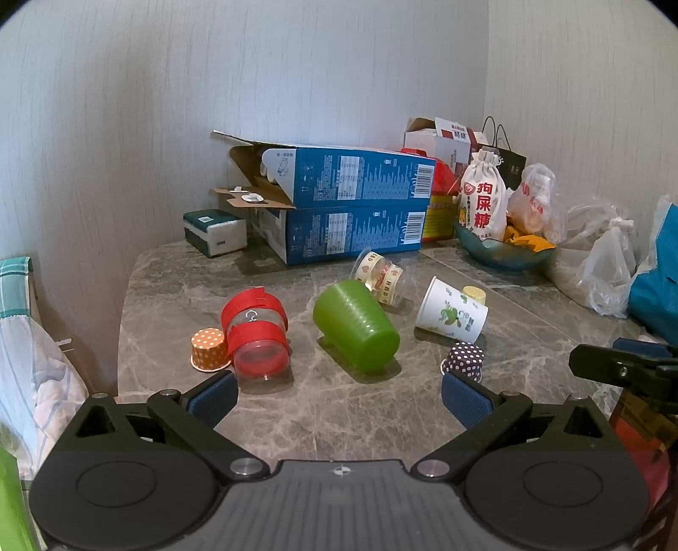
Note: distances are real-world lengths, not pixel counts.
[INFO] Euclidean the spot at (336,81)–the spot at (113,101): 52.1 cm
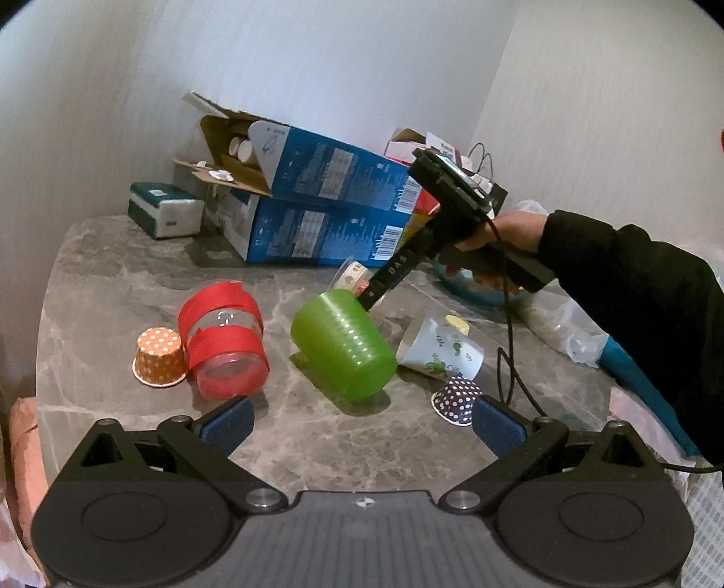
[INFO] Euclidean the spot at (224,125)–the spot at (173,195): 18.1 cm
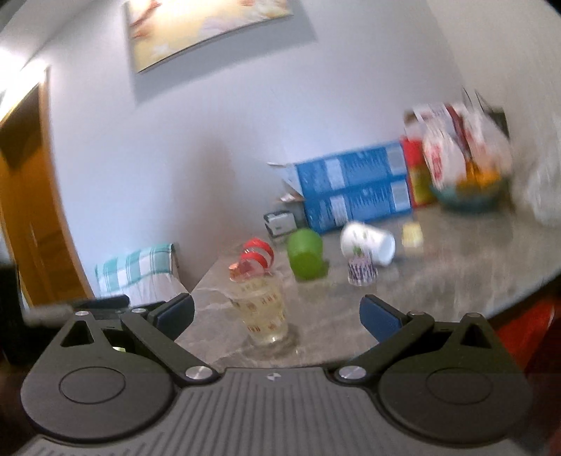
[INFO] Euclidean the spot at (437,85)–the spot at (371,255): 91.5 cm
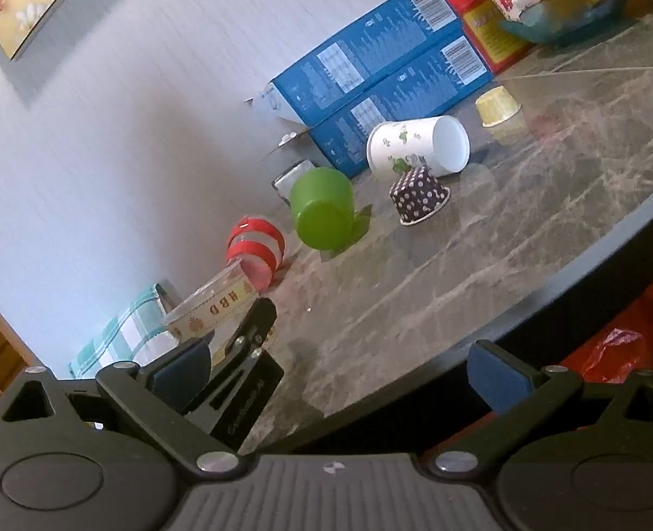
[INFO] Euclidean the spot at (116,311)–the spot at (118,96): 56.5 cm
